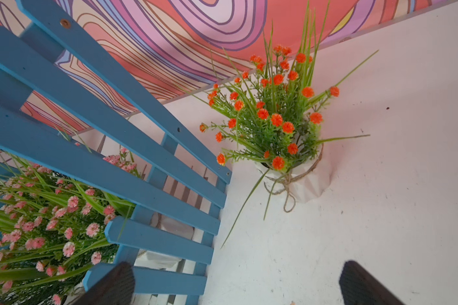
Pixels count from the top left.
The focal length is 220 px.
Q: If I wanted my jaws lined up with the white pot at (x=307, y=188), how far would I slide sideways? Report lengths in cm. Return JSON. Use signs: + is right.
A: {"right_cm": 8}
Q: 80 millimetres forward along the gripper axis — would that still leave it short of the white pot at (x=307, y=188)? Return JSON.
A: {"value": true}
